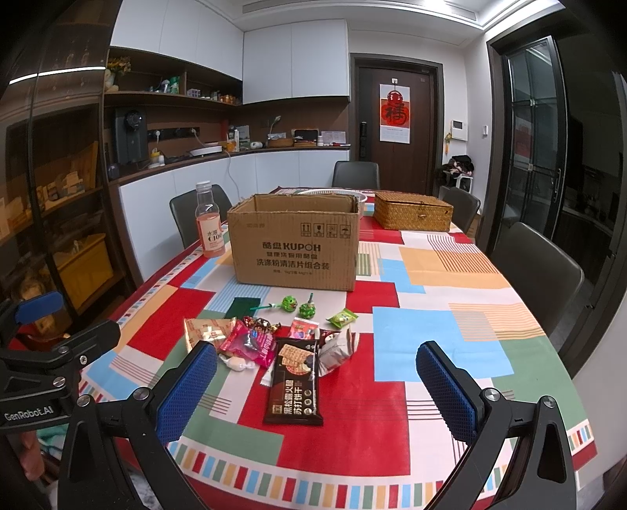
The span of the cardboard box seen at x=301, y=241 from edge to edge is 23 centimeters.
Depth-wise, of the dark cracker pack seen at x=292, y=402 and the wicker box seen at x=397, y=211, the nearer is the dark cracker pack.
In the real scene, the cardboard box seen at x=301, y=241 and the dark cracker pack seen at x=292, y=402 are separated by 26 centimeters, point to point.
